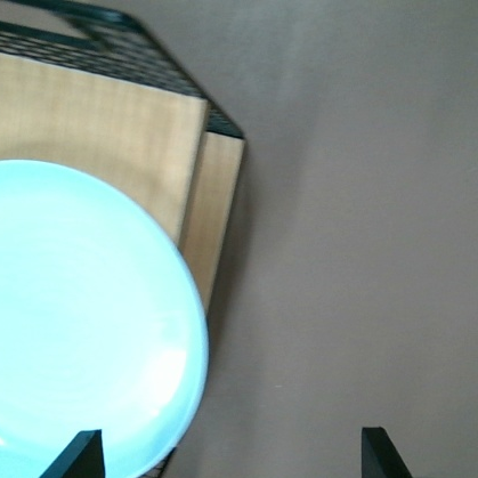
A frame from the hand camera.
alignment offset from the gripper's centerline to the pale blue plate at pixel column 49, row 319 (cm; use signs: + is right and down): -10.6, -2.6
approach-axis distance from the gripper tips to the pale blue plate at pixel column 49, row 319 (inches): 3.3
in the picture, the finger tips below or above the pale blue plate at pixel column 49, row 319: below
